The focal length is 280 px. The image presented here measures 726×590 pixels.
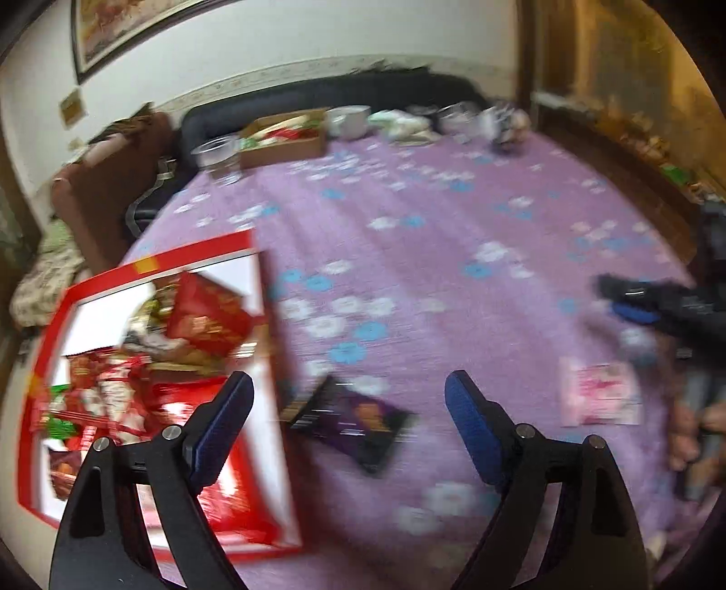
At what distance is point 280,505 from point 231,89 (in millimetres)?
1909

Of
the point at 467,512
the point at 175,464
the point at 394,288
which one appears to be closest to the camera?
the point at 175,464

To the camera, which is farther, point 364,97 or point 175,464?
point 364,97

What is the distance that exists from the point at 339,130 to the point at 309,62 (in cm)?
127.7

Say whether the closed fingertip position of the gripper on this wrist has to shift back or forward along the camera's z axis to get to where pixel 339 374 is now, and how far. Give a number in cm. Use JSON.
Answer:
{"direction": "forward", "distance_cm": 4.6}

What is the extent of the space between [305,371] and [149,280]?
0.204 metres

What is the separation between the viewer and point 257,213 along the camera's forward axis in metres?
0.325

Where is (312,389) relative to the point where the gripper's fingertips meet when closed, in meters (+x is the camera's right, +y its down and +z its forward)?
(-0.023, 0.023, 0.038)

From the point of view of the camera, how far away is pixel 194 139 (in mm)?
1214

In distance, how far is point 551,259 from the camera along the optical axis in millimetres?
237

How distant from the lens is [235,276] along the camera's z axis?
244 millimetres

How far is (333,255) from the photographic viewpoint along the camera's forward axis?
258mm

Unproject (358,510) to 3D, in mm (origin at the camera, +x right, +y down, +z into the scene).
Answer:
(5, 111, 116)

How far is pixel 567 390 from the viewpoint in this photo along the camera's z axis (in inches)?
5.73

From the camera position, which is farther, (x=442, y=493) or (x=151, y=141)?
(x=151, y=141)

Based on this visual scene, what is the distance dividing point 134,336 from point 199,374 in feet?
0.179

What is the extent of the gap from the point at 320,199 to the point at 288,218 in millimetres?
53

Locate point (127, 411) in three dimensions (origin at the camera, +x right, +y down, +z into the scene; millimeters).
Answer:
(-123, 63, 109)

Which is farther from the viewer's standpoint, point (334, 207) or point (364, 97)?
point (364, 97)

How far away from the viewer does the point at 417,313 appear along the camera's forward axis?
0.206 metres

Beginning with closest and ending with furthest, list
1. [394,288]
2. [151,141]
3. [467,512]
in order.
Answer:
[467,512] → [394,288] → [151,141]

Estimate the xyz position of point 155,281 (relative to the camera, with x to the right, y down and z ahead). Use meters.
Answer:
(-0.149, -0.012, 0.178)

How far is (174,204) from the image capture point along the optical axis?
1.218 ft

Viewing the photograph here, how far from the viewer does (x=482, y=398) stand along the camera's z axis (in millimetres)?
85

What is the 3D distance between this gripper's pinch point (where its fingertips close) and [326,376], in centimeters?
4.9

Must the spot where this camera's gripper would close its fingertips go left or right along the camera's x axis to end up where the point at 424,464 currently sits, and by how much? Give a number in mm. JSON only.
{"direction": "right", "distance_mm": 42}

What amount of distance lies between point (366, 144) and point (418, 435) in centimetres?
50.4
